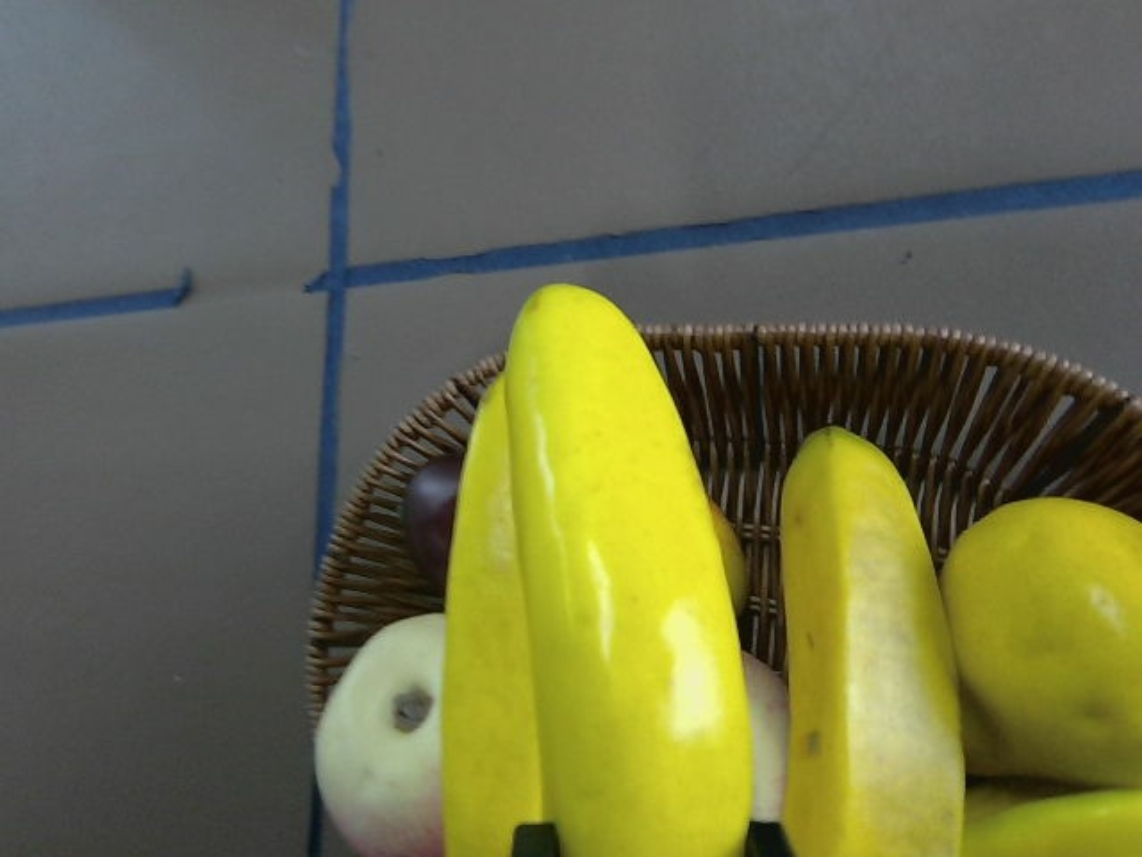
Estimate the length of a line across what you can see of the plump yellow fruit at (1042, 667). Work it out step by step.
Physical size: about 6.6 cm
Opposite edges: (1042, 499), (1042, 775)
Size in pixels = 775 - 499 = 276 px
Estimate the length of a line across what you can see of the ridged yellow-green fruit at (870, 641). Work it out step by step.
Physical size: about 3.9 cm
Opposite edges: (787, 643), (947, 641)
Size in pixels = sqrt((947 - 787)^2 + (643 - 641)^2) = 160 px
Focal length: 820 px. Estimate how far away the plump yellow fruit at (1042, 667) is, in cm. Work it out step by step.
Distance = focal length * physical size / size in pixels = 820 * 6.6 / 276 = 19.6 cm
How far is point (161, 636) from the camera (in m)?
0.388
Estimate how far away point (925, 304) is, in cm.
29.7
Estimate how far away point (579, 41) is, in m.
0.357
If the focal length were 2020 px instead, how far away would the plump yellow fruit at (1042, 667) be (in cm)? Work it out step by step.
Distance = focal length * physical size / size in pixels = 2020 * 6.6 / 276 = 48.3 cm
